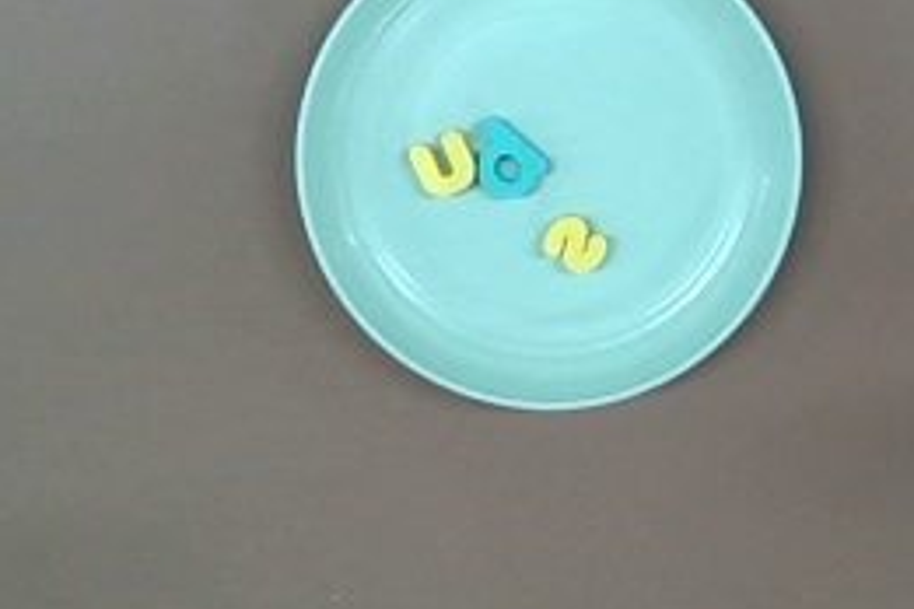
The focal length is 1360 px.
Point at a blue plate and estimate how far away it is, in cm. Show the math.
Location: (555, 22)
Edges: (295, 159), (800, 159)
Apparent size = 800 − 295 = 505 px
Real size ≈ 19.8 cm
Distance = focal length × real size ÷ apparent size = 1360 × 19.8 ÷ 505 = 53.3 cm
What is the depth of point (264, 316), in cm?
57.0
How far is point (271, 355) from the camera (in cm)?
57.3
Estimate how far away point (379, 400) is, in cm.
57.6
